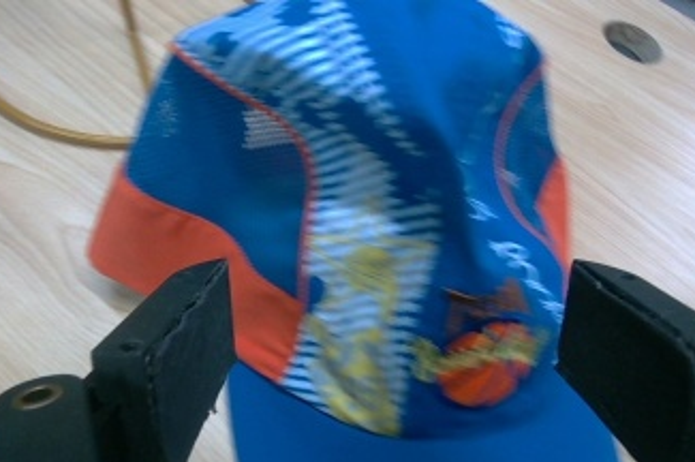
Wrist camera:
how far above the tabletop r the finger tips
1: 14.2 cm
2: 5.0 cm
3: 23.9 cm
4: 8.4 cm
4
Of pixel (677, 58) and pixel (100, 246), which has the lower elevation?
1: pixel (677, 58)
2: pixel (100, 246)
1
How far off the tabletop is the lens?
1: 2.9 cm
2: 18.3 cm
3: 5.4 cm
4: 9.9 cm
2
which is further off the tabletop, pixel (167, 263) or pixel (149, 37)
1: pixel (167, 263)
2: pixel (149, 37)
1
